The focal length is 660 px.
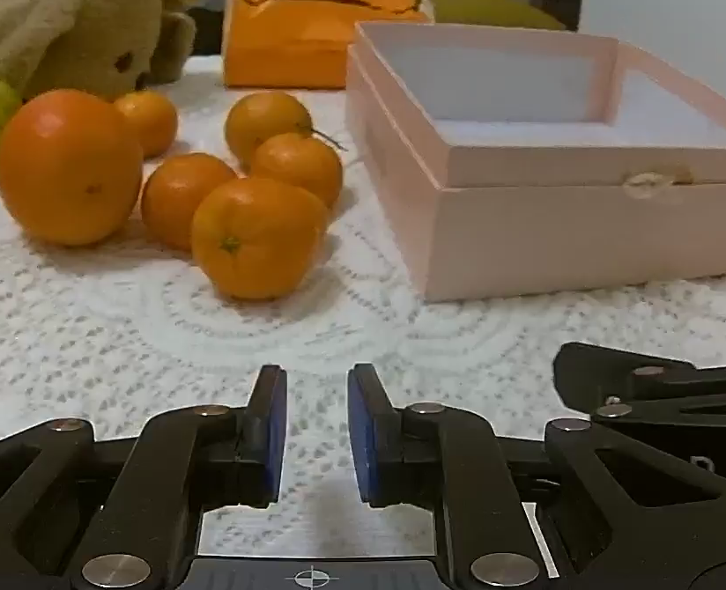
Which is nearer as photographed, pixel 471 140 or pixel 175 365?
pixel 175 365

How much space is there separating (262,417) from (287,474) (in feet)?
0.296

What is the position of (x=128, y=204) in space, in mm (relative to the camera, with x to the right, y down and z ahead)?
(-101, -38, 270)

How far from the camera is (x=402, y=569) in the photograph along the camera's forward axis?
6.6 cm

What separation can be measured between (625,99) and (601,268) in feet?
0.689

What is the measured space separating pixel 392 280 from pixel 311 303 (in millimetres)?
38

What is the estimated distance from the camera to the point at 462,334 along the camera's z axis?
0.823ft

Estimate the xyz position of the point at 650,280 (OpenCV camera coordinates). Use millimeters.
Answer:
(132, -4, 283)

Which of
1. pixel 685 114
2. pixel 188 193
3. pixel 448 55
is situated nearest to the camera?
pixel 188 193

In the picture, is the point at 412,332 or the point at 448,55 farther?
the point at 448,55

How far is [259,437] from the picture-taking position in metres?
0.100

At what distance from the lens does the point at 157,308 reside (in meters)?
0.250

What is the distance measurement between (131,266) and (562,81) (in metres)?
0.318

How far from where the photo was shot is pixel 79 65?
376mm

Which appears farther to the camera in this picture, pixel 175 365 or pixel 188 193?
pixel 188 193

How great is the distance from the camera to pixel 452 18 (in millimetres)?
1472

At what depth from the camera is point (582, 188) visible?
246 mm

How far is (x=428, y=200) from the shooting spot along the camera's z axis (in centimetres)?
24.8

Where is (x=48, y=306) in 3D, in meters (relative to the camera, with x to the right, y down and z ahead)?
(-0.125, 0.007, 0.243)

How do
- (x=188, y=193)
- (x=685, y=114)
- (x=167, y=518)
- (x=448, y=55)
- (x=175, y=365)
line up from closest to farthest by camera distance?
(x=167, y=518) → (x=175, y=365) → (x=188, y=193) → (x=685, y=114) → (x=448, y=55)

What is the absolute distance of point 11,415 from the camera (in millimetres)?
193

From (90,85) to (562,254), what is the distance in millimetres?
313

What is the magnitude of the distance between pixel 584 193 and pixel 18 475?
8.84 inches
